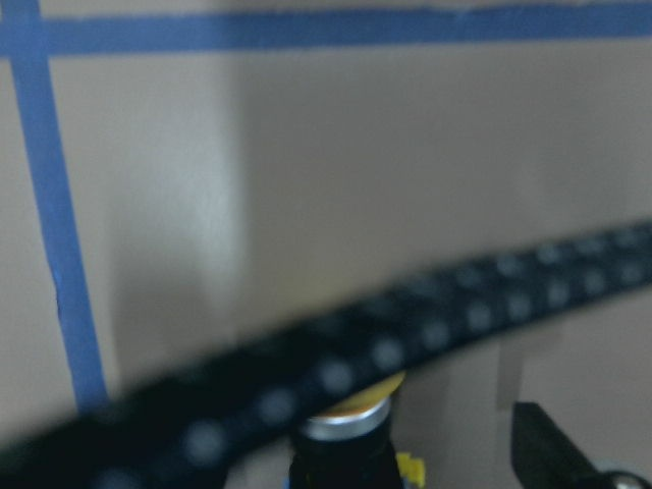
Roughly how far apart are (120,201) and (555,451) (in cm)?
13.3

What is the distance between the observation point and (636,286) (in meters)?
0.150

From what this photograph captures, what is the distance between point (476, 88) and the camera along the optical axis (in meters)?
0.132

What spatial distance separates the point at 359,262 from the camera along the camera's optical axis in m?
0.142

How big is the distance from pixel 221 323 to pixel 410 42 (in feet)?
0.323

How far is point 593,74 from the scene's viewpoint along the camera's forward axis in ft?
0.435

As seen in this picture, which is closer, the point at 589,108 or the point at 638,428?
the point at 589,108

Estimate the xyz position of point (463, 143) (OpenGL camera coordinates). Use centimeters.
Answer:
(3.8, 3.0, -13.5)

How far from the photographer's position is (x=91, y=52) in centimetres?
12.6

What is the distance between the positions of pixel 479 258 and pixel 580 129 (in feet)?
0.152

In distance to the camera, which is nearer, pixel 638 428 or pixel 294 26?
pixel 294 26

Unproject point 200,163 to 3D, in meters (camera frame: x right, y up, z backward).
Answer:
(-0.037, 0.024, -0.134)

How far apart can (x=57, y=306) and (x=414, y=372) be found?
0.112m

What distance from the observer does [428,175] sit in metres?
0.137

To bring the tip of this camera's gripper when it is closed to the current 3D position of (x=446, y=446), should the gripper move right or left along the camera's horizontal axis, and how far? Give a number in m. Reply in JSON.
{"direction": "right", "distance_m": 0.027}

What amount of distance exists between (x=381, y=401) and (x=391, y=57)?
0.093m

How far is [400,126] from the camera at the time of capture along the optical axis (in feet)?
0.437

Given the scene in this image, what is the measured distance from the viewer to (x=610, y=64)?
5.20 inches

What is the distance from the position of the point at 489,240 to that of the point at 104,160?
4.50 inches

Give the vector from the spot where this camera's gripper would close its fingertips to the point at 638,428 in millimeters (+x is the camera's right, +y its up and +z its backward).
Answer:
(94, -5, -2)

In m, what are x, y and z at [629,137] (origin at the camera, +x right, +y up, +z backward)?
(0.087, 0.032, -0.137)

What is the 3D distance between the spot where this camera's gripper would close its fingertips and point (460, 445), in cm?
3.4

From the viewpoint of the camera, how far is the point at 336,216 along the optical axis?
13.9 centimetres

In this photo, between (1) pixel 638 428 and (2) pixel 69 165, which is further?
(1) pixel 638 428
